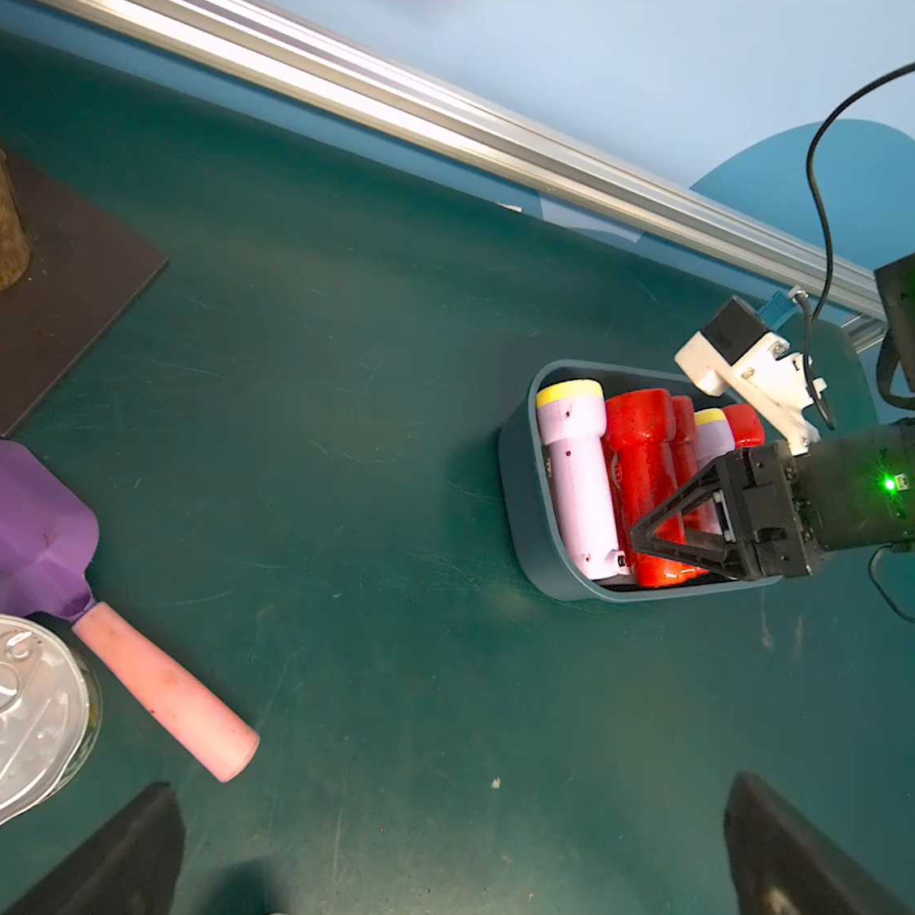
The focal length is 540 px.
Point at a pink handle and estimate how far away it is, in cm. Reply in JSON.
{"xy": [184, 706], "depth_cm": 25.9}
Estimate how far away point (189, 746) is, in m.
0.260
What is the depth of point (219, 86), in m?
0.394
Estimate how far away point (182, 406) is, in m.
0.324
